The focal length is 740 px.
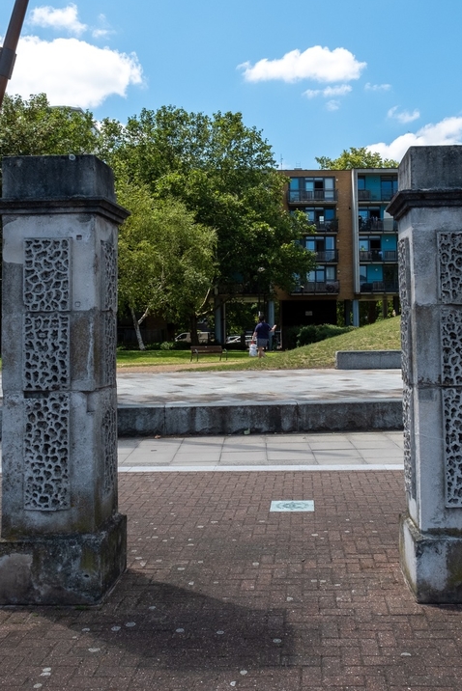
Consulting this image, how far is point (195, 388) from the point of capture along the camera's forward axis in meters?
16.1

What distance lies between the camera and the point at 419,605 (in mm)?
4468

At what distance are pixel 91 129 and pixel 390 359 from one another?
34008 millimetres

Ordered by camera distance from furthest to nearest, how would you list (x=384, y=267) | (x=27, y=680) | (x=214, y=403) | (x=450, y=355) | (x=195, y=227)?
1. (x=384, y=267)
2. (x=195, y=227)
3. (x=214, y=403)
4. (x=450, y=355)
5. (x=27, y=680)

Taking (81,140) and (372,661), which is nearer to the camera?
(372,661)

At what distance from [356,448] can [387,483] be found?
212 centimetres

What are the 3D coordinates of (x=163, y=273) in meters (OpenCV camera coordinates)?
(-3.24, -3.53, 35.91)

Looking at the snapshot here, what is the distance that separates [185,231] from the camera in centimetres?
3664

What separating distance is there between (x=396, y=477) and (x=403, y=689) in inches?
181

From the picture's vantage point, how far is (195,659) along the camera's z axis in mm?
3852

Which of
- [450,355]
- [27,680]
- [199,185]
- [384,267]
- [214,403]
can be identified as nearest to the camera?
[27,680]

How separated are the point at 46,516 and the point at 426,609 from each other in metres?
2.37

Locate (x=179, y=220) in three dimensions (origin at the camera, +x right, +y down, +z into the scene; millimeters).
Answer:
(-2584, -6306, 36896)

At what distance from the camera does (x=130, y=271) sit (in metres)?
35.2

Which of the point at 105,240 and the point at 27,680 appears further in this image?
the point at 105,240

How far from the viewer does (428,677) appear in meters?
3.59

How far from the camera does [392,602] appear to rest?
4503 millimetres

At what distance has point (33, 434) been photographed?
188 inches

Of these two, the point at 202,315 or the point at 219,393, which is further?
the point at 202,315

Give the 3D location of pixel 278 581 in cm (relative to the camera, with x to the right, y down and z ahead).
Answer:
(32, 153, 492)

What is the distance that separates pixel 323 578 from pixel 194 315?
34.9 m

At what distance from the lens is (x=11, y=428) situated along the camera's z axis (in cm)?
476

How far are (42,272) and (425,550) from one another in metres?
2.91
